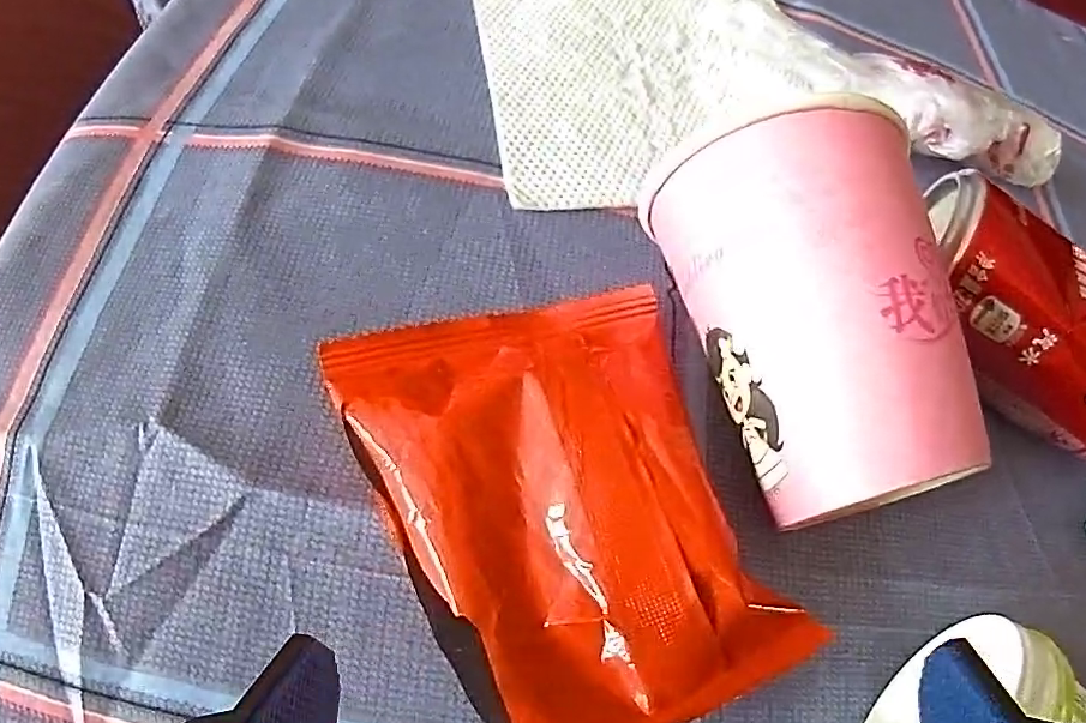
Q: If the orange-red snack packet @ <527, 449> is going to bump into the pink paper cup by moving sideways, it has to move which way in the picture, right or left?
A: Right
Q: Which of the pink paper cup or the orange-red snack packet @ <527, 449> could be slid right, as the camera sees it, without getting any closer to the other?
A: The pink paper cup
